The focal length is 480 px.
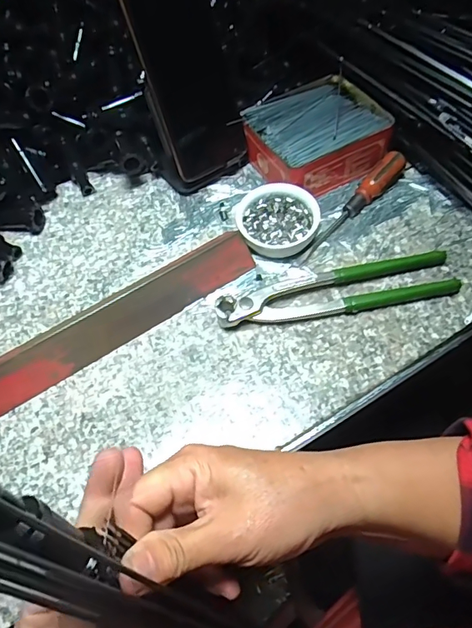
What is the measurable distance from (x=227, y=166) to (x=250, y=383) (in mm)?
230

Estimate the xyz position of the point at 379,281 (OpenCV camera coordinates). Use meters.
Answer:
(0.125, -0.029, 0.416)

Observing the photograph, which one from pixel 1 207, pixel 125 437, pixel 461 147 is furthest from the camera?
pixel 1 207

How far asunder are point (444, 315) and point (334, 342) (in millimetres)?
94

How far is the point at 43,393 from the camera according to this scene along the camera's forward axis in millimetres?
377

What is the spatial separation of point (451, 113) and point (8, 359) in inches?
16.53

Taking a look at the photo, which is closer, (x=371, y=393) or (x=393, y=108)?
(x=371, y=393)

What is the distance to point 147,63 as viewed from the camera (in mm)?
405

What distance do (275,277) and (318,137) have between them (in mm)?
147

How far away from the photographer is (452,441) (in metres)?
0.277

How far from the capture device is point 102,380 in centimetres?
38.0

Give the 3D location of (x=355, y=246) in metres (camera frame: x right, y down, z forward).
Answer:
(0.109, -0.061, 0.436)

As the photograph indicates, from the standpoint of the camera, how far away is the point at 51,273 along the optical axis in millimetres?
441

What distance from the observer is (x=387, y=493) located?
0.803 feet

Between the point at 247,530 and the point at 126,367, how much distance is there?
197 mm

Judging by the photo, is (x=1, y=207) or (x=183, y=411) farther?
(x=1, y=207)

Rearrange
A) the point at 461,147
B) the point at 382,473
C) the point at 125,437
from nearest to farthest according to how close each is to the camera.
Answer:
the point at 382,473 → the point at 125,437 → the point at 461,147

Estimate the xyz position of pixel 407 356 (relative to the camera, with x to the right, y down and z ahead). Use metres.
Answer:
(0.134, 0.034, 0.375)

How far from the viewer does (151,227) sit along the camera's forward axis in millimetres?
464

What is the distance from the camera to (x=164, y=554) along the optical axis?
215 millimetres

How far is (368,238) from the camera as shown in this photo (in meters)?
0.440

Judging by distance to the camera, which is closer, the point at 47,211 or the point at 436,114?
the point at 436,114

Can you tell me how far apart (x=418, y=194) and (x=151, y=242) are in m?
0.262
